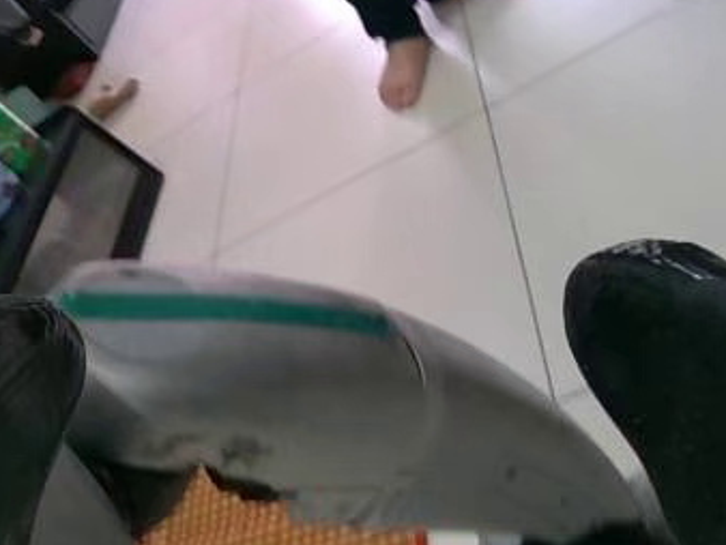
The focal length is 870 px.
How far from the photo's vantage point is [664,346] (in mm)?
89

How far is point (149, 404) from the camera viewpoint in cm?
26.5

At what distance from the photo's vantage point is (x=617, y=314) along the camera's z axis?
9.9 cm

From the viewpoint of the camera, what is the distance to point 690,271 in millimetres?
90

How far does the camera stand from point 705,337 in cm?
8.2

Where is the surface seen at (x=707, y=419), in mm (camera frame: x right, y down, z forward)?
(30, 13, 83)

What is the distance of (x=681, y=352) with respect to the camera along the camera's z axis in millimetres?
86

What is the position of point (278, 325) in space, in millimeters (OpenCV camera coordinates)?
(-29, 18, 297)

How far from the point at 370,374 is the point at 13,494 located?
24.1 centimetres

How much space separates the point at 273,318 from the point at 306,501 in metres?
0.081

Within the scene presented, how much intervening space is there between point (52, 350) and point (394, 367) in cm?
23.9

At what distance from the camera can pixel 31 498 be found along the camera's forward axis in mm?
87

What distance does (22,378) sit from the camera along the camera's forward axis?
8.2 centimetres

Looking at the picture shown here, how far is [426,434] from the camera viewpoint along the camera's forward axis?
341mm

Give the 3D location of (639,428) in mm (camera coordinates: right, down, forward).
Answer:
(29, 16, 98)
